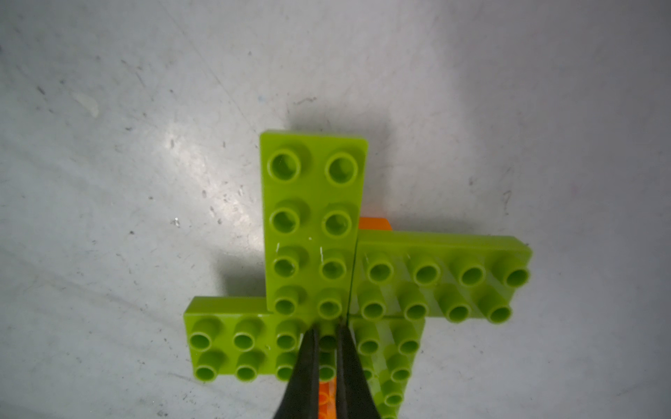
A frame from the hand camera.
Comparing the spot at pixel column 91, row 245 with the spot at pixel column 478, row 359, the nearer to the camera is the spot at pixel column 91, row 245.
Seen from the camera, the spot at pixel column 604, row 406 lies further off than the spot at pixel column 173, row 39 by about 3.1 inches.
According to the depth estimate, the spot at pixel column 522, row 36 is 3.0 inches from the camera.
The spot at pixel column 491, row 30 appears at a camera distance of 3.0 inches.
